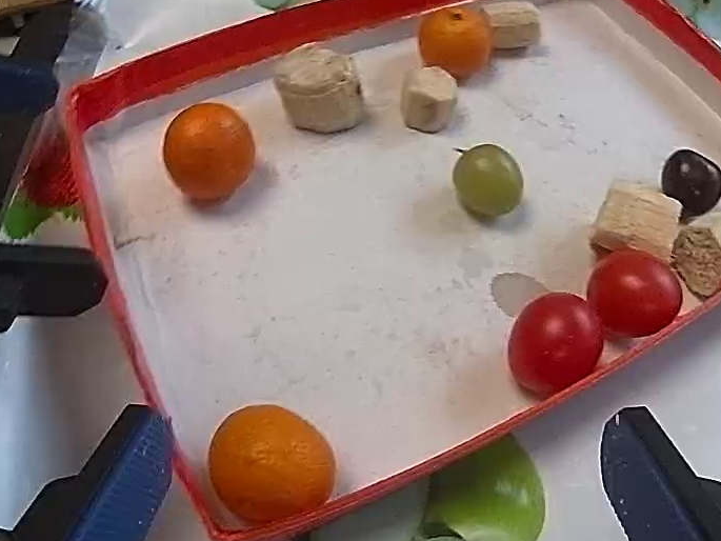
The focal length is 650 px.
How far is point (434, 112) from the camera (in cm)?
27.1
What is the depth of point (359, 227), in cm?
24.6
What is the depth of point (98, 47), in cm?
30.7
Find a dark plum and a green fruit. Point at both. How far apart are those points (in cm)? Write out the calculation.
Dark plum: pixel (691, 181), depth ≈ 24.6 cm
Green fruit: pixel (488, 181), depth ≈ 23.9 cm
Offset in the image plane ≈ 8.8 cm
Depth offset = 24.6 − 23.9 = 0.7 cm
Distance = √(offset in the image plane² + depth offset²) = √(8.8² + 0.7²) = 8.8 cm
